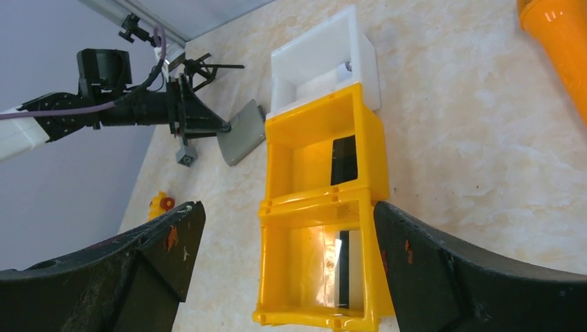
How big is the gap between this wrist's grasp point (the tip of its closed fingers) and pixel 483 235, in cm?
22.2

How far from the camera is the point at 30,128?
40.3 cm

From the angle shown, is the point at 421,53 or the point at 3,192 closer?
the point at 421,53

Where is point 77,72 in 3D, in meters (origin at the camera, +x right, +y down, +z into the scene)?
(-0.545, -0.242, 0.747)

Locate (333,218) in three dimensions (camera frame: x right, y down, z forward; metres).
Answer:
(0.045, 0.058, 0.342)

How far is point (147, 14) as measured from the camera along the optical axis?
0.848 meters

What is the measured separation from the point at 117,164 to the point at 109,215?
140 millimetres

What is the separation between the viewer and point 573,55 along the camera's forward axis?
0.801 ft

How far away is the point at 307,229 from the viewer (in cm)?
39.3

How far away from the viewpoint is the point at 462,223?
11.33 inches

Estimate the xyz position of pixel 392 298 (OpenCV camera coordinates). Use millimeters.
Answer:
(41, 54, 124)

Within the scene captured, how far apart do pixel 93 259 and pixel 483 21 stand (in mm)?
422

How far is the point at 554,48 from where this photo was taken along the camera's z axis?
257 millimetres

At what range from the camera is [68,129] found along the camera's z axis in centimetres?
42.6

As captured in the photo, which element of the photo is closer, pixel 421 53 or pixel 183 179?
pixel 421 53

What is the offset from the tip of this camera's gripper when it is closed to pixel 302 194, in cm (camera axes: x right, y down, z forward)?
(1.3, 0.8, 17.3)

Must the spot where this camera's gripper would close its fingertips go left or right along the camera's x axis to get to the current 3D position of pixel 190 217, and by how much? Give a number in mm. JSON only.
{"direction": "left", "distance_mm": 43}

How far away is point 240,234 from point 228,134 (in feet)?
0.598

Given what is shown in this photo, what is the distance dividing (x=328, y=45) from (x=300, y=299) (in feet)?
1.121

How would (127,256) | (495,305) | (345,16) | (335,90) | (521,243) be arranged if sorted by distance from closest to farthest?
1. (495,305)
2. (127,256)
3. (521,243)
4. (335,90)
5. (345,16)

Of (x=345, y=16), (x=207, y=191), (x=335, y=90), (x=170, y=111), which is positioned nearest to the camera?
(x=335, y=90)

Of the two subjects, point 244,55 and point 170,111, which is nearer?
point 170,111

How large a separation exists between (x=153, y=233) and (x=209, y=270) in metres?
0.439

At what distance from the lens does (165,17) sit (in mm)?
848

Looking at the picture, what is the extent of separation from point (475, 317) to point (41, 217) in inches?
35.95

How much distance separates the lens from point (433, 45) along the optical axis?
14.53 inches

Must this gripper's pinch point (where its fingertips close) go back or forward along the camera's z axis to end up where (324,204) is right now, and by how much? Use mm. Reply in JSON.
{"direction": "forward", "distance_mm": 149}
